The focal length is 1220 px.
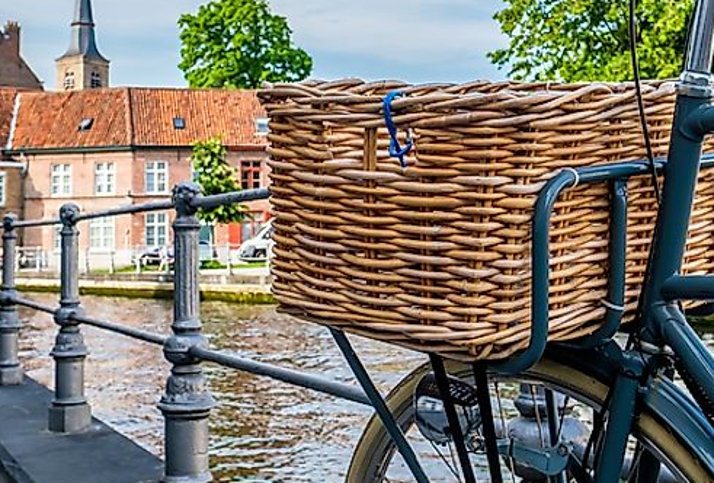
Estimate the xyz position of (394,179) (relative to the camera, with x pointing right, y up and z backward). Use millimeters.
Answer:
(53, 87, -1696)

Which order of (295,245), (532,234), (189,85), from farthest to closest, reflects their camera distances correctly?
1. (189,85)
2. (295,245)
3. (532,234)

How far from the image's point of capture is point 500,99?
1609 millimetres

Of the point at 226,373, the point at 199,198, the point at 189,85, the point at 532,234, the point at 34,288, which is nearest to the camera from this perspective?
the point at 532,234

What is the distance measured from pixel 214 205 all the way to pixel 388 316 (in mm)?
2003

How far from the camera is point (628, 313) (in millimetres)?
1705

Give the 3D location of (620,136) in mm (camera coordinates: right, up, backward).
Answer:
(365, 147, -1682)

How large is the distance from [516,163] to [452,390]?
55cm

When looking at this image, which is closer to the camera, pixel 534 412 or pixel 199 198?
pixel 534 412

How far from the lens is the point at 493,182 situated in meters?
1.60

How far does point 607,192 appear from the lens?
1661mm

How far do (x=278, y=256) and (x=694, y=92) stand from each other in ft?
2.38

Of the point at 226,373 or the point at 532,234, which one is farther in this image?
the point at 226,373

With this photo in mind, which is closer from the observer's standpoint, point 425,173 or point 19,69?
point 425,173

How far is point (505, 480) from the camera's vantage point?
2014 millimetres

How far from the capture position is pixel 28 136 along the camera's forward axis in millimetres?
55473

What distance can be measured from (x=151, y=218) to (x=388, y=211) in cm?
5228

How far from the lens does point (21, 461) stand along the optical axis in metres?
4.99

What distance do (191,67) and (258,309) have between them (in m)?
29.3

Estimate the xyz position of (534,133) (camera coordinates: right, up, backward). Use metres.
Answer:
(0.24, 0.14, -1.61)

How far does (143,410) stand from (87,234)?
3938 cm

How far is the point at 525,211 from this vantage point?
160 cm

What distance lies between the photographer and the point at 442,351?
5.41 feet
